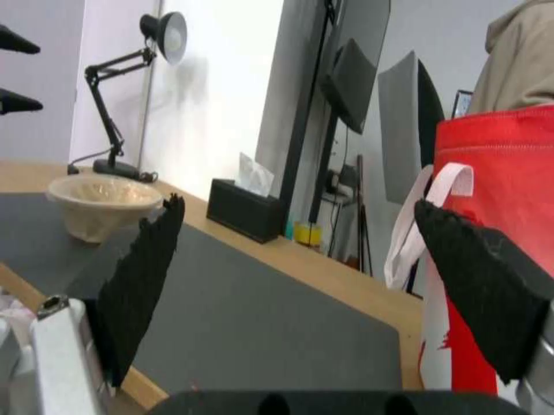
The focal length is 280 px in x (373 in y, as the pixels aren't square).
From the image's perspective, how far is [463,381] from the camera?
0.834 ft

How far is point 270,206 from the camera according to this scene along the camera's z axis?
800mm

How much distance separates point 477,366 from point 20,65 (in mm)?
1538

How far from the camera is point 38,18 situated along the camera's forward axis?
1091 millimetres

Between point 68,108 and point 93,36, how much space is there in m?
0.270

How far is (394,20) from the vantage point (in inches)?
112.09

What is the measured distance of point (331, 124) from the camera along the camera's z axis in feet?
5.043

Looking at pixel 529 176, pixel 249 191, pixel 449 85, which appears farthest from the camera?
pixel 449 85

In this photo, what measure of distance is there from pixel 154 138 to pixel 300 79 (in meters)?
0.634

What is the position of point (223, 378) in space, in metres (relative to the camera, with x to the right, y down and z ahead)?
(-0.066, 0.153, 0.330)

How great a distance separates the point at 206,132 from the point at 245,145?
17.3cm

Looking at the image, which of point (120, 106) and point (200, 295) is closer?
point (200, 295)

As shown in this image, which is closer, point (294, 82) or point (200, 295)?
point (200, 295)

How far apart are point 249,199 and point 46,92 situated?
1.028 metres

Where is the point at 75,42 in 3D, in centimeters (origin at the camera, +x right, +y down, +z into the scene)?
(-89.8, -54.8, 121.6)

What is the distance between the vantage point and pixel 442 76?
2.687 metres

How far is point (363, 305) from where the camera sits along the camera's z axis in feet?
2.007

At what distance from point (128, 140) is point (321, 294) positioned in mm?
995

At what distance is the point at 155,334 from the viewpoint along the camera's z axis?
35.6 centimetres

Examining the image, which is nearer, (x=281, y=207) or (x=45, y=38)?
(x=281, y=207)

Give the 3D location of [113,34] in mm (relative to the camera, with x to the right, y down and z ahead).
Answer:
(-704, -552, 1174)

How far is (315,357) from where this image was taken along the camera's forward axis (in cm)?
41.3

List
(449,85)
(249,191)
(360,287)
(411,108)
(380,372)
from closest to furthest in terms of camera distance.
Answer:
1. (380,372)
2. (360,287)
3. (249,191)
4. (411,108)
5. (449,85)
